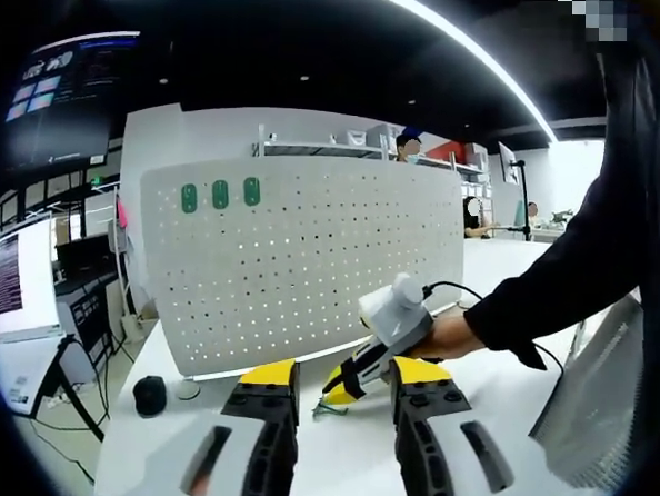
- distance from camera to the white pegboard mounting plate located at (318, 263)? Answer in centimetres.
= 40.5
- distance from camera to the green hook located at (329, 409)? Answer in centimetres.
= 26.9
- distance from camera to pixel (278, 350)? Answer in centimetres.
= 38.9
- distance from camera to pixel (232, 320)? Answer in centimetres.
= 35.3
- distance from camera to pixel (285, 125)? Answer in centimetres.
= 278.7
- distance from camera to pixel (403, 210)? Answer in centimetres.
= 47.1
